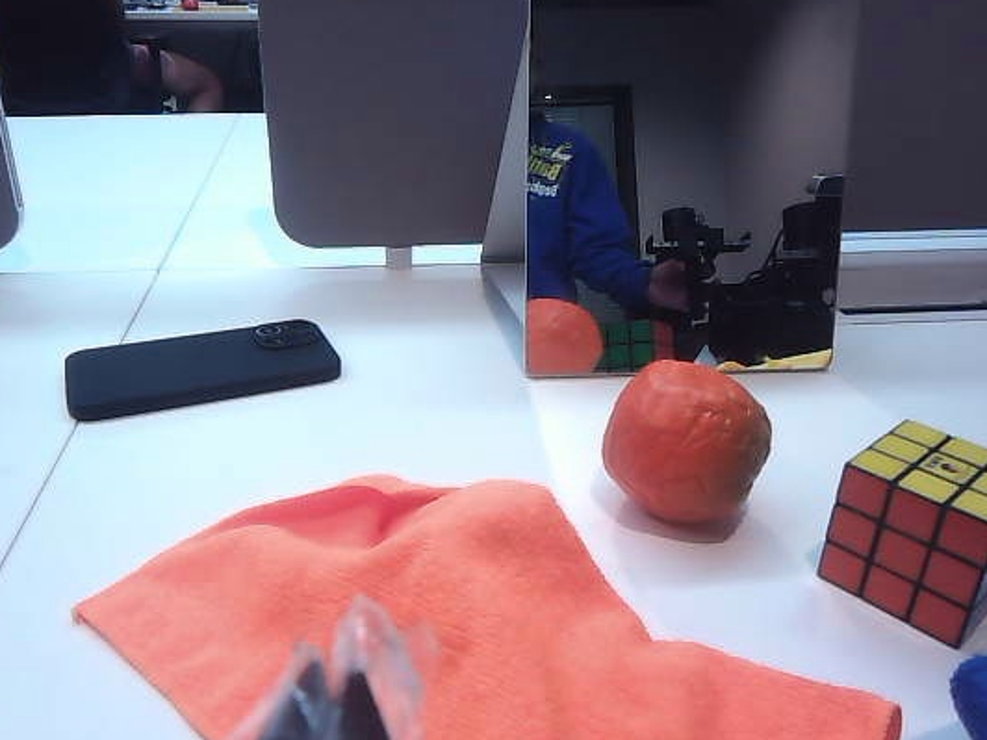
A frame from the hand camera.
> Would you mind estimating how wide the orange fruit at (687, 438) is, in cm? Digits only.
6.5
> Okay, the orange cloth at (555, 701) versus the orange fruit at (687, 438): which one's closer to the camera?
orange cloth
